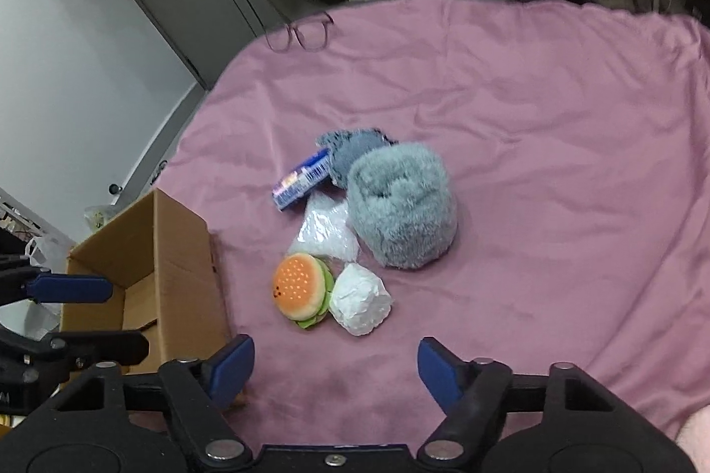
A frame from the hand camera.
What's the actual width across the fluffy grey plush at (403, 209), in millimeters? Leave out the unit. 75
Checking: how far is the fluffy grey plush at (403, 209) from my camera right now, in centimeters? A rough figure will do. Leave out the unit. 25
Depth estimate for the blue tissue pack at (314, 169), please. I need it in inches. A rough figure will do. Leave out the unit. 13
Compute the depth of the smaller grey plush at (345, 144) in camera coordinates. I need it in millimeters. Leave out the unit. 329
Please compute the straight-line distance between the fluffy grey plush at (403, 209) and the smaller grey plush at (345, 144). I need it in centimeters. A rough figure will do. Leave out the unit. 11
